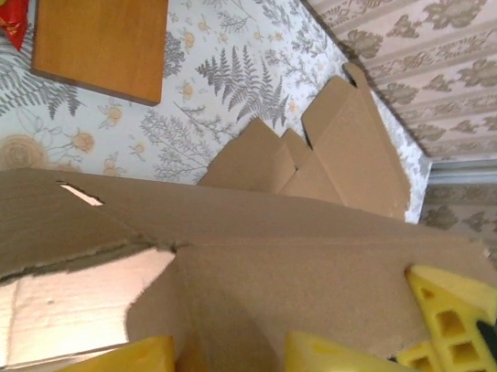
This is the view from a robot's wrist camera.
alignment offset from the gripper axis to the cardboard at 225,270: 0.001 m to the left, 0.012 m up.
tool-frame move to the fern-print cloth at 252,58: 0.034 m to the right, 0.059 m up, 0.445 m forward.
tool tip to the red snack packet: 0.311 m.
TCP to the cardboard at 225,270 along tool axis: 0.019 m.
